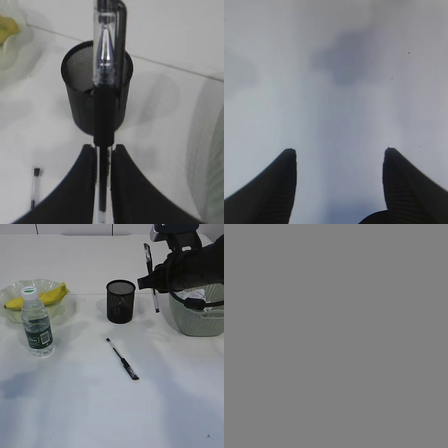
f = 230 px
far object the surface at (154,19) vs the surface at (137,212): The surface at (154,19).
depth at the surface at (48,172): 11.9 inches.
estimated depth of the surface at (110,98): 3.7 inches.
measured depth of the surface at (16,113): 13.5 inches.
